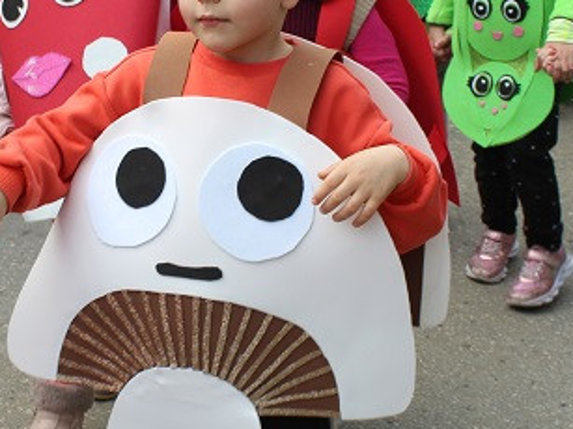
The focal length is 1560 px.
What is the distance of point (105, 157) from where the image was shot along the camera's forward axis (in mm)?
2396

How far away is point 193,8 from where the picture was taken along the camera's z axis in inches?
96.7

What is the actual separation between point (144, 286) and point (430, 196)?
1.55 feet

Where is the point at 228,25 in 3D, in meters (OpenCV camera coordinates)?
(-0.09, -0.30, 2.46)

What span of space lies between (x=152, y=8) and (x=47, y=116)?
90cm

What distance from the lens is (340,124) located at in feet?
8.29

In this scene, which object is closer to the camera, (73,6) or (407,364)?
(407,364)

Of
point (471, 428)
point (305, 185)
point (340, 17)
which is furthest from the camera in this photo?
point (471, 428)

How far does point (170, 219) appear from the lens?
7.68 feet

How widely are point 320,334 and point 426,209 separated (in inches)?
10.7

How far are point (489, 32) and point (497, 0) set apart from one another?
97 millimetres

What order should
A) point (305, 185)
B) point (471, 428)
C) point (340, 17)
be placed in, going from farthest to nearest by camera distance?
point (471, 428) > point (340, 17) > point (305, 185)

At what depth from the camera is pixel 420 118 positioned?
11.2ft

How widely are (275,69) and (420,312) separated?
1.73 ft

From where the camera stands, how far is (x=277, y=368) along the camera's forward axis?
2.40 m

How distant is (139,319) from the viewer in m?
2.40

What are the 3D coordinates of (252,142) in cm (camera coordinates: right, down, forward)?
(-5, -11, 233)

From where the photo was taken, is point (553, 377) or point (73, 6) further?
point (553, 377)

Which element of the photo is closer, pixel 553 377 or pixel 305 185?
pixel 305 185

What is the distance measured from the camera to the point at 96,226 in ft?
7.82

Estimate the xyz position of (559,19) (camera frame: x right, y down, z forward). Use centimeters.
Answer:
(71, -51, 410)

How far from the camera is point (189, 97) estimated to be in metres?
2.37

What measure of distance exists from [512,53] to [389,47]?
1279mm
